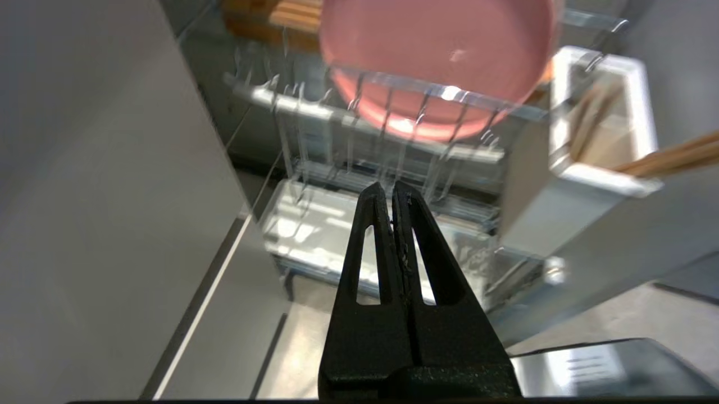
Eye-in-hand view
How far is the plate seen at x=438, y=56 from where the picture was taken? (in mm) roughly 361 millimetres
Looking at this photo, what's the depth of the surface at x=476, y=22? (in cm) roughly 33.0 centimetres
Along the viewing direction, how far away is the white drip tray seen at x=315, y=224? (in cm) roughly 75.2 centimetres
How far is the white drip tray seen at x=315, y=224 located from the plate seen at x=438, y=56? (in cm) roughly 46.4 centimetres
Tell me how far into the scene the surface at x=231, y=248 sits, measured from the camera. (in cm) roughly 48.3 centimetres
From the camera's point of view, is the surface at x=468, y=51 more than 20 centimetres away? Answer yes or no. yes
